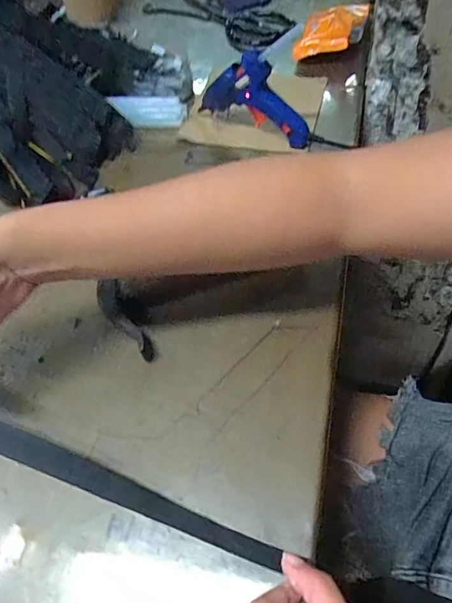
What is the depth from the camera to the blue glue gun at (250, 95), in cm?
49.0
